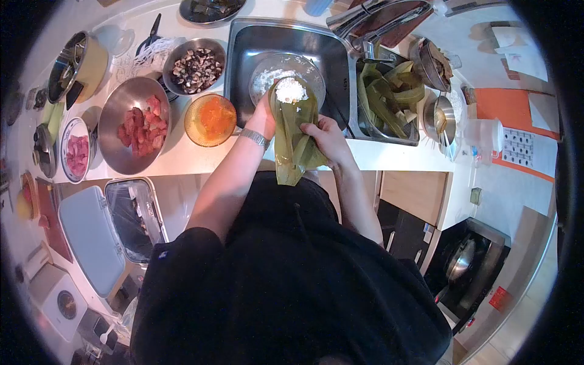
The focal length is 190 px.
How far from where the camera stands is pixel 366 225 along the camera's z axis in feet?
1.111

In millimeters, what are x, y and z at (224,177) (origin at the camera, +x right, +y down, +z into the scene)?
(-106, -10, 308)

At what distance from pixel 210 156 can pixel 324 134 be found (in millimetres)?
313

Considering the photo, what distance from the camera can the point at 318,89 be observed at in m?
0.610

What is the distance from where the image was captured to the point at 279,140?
1.035 feet

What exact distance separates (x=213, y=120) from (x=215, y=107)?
0.109 ft

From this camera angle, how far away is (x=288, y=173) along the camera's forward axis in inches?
12.60

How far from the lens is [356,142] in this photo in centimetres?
57.0

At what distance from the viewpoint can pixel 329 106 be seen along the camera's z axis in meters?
0.616

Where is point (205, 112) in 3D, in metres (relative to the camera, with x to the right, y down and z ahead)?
(-0.198, -0.174, 0.406)

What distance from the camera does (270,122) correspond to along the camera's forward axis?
1.126 feet

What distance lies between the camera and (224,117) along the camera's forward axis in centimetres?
42.5

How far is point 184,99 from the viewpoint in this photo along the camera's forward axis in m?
0.418

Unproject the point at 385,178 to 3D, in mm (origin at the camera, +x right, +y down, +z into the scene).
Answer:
(835, -45, 1410)

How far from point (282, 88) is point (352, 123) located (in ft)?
1.058
